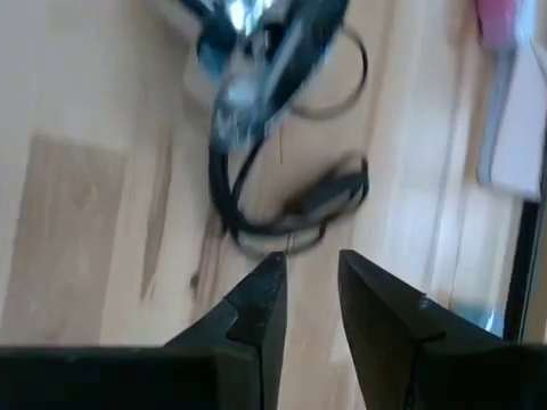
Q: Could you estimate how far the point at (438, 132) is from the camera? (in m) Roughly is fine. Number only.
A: 0.36
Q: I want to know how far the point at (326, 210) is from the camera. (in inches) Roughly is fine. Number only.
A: 11
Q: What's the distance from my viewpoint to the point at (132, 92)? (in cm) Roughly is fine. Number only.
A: 20
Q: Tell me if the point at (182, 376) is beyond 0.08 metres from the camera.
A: No.
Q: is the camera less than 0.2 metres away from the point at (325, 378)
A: No.
